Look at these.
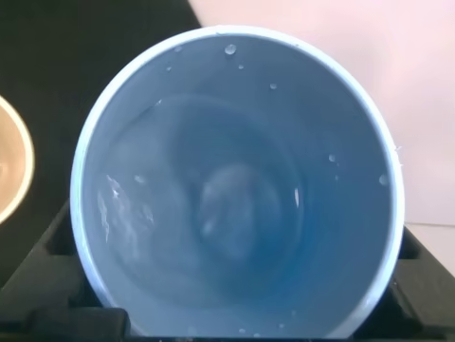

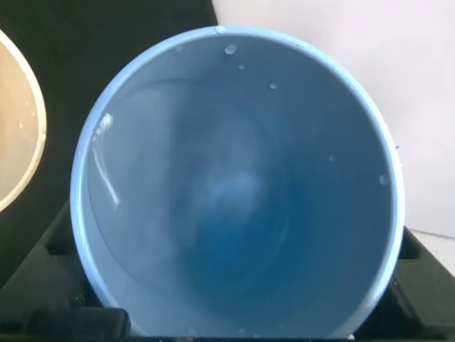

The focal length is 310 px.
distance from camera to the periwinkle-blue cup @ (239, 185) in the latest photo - 0.12 m
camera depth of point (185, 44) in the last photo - 0.08 m
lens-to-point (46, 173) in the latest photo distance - 0.21 m
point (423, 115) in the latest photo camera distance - 0.33 m
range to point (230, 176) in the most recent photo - 0.12 m
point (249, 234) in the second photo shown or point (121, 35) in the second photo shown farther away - point (121, 35) in the second photo shown
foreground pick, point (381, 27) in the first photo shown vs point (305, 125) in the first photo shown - point (305, 125) in the first photo shown
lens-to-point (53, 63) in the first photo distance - 0.25 m
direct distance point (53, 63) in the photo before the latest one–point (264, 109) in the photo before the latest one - 0.23 m
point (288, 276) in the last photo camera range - 0.11 m
